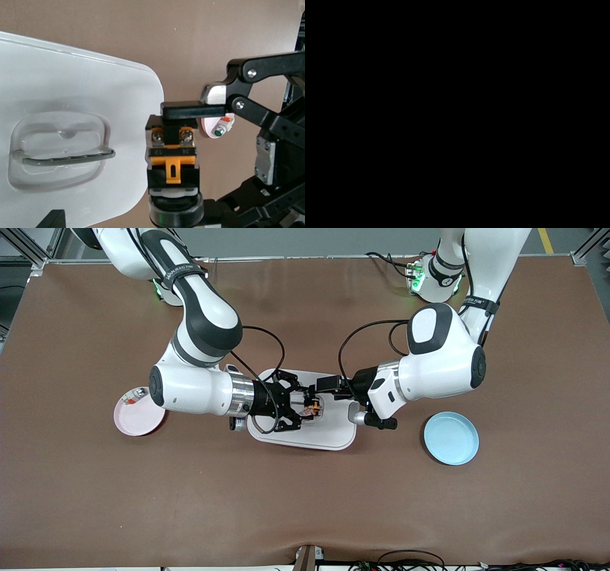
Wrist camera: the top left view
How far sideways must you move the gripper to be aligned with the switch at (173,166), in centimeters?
right by 1.9
